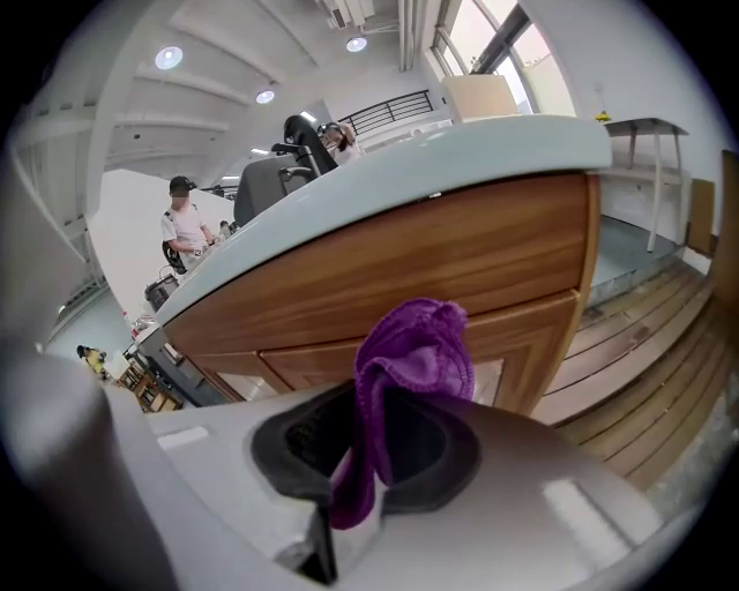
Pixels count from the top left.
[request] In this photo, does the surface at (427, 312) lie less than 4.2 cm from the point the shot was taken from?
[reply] No.
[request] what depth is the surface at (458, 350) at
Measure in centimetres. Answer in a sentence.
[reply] Judging by eye, the surface at (458, 350) is 9.5 cm from the camera.
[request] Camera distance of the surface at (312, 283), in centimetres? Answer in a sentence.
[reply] The camera sees the surface at (312, 283) at a depth of 11.6 cm.
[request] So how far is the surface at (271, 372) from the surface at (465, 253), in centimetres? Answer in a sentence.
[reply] The surface at (271, 372) and the surface at (465, 253) sit about 22.4 cm from each other.
